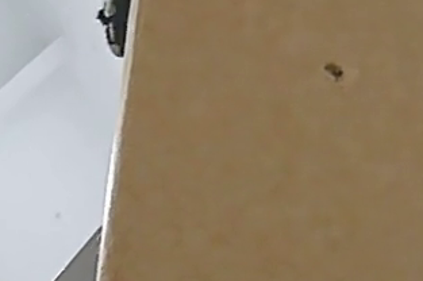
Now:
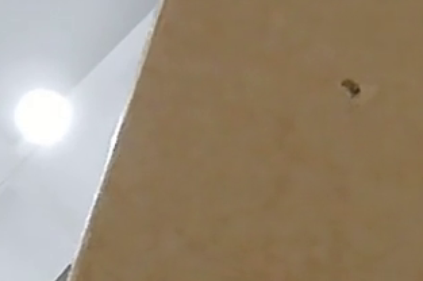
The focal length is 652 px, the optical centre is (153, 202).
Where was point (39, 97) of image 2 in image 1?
out of view
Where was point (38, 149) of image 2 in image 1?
out of view
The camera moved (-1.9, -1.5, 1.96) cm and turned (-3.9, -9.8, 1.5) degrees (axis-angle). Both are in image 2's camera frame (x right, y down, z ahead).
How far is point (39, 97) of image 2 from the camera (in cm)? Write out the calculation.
In image 1: out of view, so can't triangulate
Depth ≈ 369.2 cm
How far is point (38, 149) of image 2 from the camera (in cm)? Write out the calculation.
In image 1: out of view, so can't triangulate
Depth ≈ 373.3 cm
